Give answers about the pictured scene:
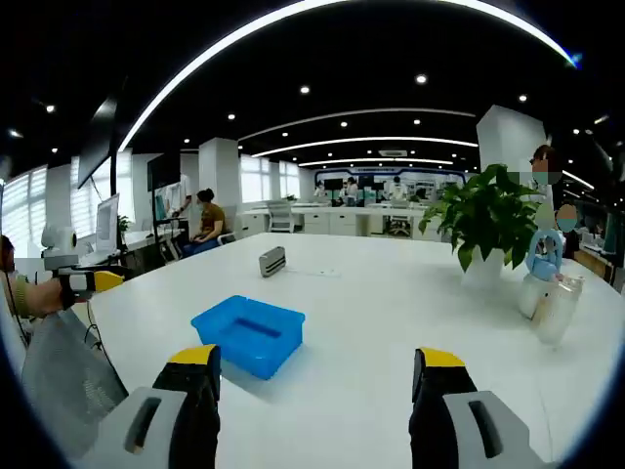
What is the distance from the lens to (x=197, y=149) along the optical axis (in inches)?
151.91

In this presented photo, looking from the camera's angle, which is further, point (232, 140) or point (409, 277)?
point (232, 140)

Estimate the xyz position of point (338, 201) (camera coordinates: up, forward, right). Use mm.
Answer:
(1323, 5513, 631)

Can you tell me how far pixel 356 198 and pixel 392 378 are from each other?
5.426m

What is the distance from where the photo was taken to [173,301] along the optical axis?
0.440 metres

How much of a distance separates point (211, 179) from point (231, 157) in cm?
64.4

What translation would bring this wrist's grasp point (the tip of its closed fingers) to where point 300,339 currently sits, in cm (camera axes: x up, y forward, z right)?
(-8.2, 18.6, -2.8)

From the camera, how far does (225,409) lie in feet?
0.592

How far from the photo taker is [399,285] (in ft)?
1.689

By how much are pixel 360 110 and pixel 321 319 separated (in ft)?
12.844

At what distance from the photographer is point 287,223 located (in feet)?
9.980

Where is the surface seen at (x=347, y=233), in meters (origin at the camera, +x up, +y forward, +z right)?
(0.228, 2.722, 0.424)

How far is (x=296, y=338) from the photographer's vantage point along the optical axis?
0.299 meters

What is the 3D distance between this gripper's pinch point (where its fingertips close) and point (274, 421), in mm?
153

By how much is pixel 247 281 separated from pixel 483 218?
646 mm

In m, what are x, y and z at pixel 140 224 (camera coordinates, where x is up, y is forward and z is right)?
(0.524, 3.024, -3.522)

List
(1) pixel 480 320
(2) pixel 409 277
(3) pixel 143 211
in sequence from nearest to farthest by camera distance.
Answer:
(1) pixel 480 320, (2) pixel 409 277, (3) pixel 143 211

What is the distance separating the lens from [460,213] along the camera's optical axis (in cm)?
39.2

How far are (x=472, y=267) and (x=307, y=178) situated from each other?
5604 mm

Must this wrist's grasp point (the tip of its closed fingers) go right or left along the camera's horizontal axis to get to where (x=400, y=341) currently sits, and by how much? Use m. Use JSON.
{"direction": "right", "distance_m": 0.141}

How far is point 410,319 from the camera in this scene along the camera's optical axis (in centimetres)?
36.3

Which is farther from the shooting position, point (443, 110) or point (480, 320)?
point (443, 110)

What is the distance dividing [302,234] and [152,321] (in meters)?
0.975

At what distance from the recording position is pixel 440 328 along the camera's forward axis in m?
0.319

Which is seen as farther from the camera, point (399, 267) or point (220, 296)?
point (399, 267)

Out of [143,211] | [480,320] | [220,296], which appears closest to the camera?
[480,320]

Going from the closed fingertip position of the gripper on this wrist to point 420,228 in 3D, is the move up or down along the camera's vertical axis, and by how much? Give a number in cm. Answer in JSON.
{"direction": "up", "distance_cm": 13.1}
